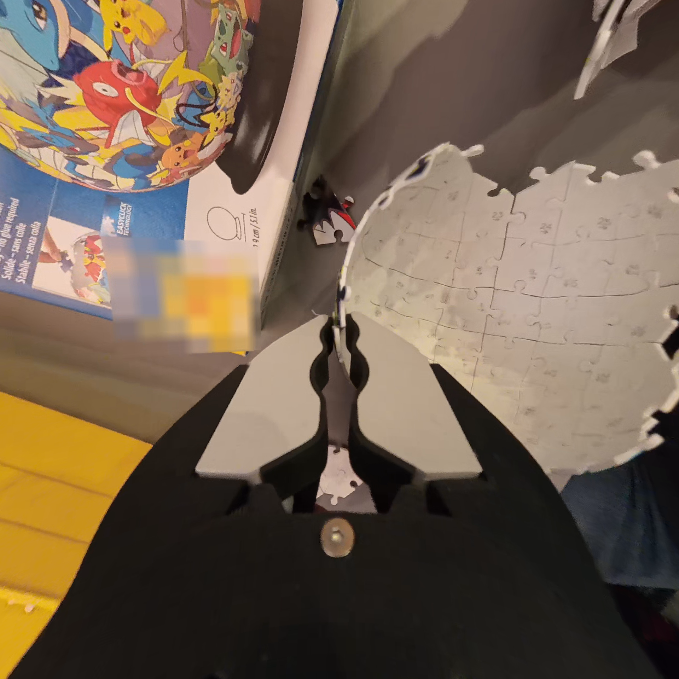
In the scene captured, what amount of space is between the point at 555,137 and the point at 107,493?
12.59 inches

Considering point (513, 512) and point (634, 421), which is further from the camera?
point (634, 421)

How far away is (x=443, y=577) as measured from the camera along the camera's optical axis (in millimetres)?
44

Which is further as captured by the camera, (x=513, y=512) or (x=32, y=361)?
(x=32, y=361)

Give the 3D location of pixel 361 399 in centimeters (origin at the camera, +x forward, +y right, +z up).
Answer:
(8.1, 0.6, -1.7)

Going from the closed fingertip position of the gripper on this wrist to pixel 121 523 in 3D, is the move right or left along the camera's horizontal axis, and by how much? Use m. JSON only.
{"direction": "left", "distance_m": 0.042}

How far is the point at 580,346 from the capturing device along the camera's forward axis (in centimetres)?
12.7

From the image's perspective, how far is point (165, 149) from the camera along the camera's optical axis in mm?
112

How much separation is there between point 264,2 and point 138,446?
23.9 cm

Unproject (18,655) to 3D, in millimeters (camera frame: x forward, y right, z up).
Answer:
(207, -234, -230)

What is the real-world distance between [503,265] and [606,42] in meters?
0.084

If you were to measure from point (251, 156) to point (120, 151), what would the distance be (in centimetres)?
4.9

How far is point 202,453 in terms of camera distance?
2.63 inches

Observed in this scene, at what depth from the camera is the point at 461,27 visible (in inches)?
5.83

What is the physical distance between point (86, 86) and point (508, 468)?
18.2 cm

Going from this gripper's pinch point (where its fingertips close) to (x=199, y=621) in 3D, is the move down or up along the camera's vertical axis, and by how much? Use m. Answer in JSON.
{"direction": "down", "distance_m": 0.050}

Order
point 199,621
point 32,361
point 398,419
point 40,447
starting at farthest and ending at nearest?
point 32,361 > point 40,447 > point 398,419 > point 199,621

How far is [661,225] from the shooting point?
103 mm

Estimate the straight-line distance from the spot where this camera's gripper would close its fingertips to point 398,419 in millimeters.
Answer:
76

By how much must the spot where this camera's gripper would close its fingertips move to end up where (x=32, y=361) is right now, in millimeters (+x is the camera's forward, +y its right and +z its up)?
(35, -192, -24)

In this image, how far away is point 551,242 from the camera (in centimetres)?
13.5

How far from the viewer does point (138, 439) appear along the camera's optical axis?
199 millimetres

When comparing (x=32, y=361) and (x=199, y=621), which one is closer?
(x=199, y=621)

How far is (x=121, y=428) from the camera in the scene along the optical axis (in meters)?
0.195

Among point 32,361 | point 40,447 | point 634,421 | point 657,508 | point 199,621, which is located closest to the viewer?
point 199,621

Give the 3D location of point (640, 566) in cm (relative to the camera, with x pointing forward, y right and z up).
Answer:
(26.3, 27.7, -21.0)

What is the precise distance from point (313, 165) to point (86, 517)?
212mm
